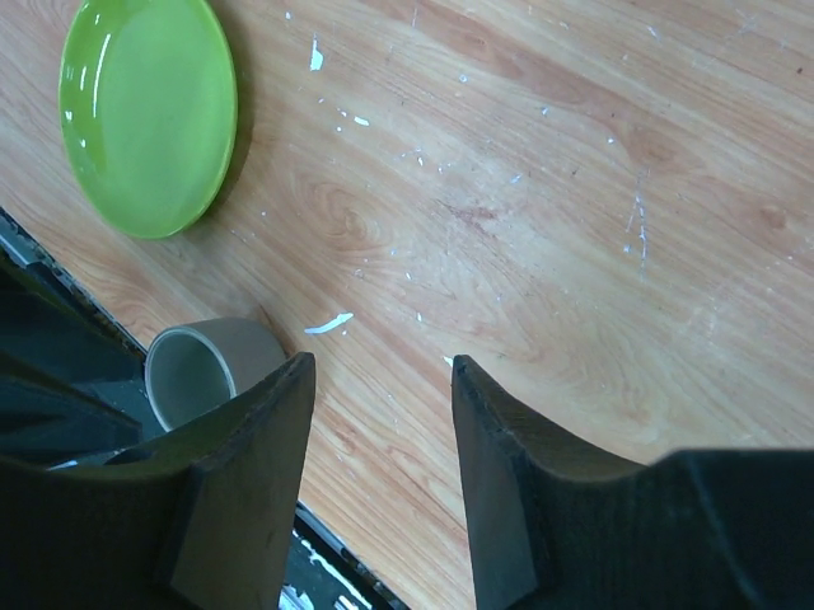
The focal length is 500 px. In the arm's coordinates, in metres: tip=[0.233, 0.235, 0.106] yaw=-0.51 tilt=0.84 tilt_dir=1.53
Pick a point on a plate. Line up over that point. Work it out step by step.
Plate: at (148, 88)
Where the gripper would land: (478, 318)
Offset right in the picture ≈ -0.205 m
Offset up in the picture ≈ 0.125 m
Picture right, in the arm's axes = (cos(yaw), sin(yaw)) = (cos(-0.51), sin(-0.51)) = (0.873, -0.488)
Picture up, in the arm's axes = (-sin(yaw), cos(yaw)) = (0.488, 0.873)
Move = offset right × picture right + offset up × picture up = -0.205 × (0.873, -0.488) + 0.125 × (0.488, 0.873) = (-0.118, 0.209) m
Target = tip + move = (0.233, 0.235) + (-0.118, 0.209) = (0.115, 0.444) m
Length of the move = √((-0.118)² + 0.209²) = 0.240 m
Already lined up (within 0.02 m)? 0.240 ≥ 0.02, so no
